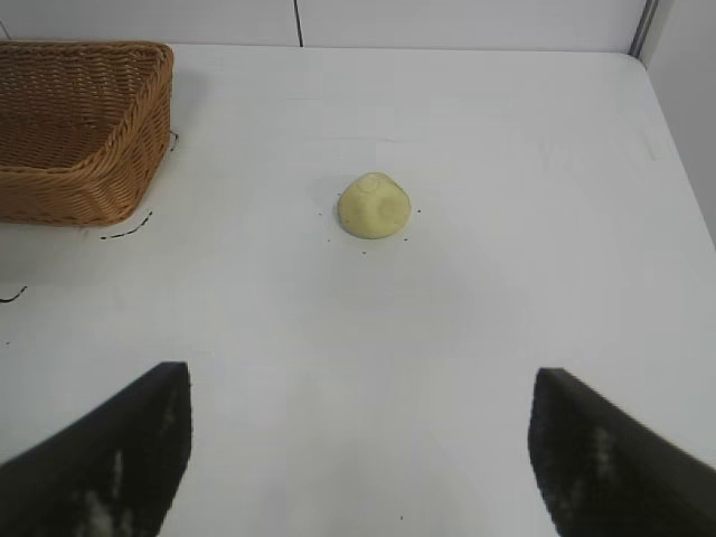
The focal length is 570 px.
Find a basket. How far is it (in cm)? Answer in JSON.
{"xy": [78, 129], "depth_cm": 58.7}
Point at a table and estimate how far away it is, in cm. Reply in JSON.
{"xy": [503, 167], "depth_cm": 54.6}
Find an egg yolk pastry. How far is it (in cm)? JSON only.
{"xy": [375, 205], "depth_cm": 46.8}
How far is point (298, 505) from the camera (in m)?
0.342
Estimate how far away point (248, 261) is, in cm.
47.1
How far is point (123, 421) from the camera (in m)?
0.091
